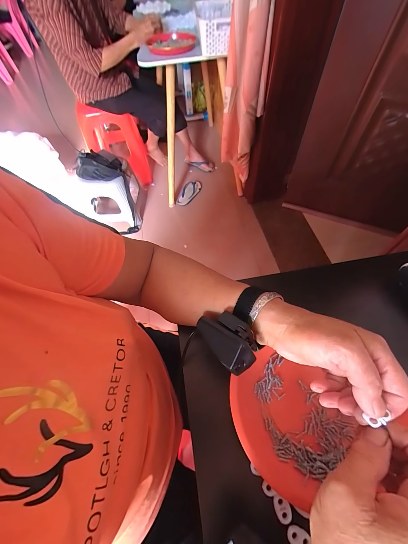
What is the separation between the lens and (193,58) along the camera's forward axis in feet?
3.123

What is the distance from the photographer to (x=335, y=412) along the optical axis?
0.276 metres

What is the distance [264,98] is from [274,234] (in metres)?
0.785

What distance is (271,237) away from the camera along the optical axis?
62.95 inches

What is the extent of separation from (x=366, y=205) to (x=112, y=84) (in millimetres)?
1438

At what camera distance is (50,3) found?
86.6 centimetres

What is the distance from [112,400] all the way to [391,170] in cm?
141.0

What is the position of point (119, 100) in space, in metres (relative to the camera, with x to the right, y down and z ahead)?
(-0.427, -0.865, 1.184)

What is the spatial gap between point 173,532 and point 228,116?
1.299 metres

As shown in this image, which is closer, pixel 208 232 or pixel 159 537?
pixel 159 537

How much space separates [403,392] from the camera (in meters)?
0.183

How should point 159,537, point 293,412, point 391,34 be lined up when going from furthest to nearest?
1. point 391,34
2. point 159,537
3. point 293,412

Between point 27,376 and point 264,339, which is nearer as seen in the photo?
point 27,376

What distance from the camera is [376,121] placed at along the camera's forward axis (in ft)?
3.158

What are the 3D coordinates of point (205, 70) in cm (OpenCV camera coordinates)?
(1.1, -157.0, 183.1)

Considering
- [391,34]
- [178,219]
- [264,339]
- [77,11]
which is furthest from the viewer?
[178,219]

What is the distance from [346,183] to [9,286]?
1.452 metres

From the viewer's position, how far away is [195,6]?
1005 mm

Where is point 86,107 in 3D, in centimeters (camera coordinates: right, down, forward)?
(-61.3, -86.0, 122.2)

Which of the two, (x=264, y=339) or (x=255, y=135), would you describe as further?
(x=255, y=135)

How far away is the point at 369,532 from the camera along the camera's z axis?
146 mm

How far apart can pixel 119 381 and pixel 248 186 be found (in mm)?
1427

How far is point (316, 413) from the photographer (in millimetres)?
276
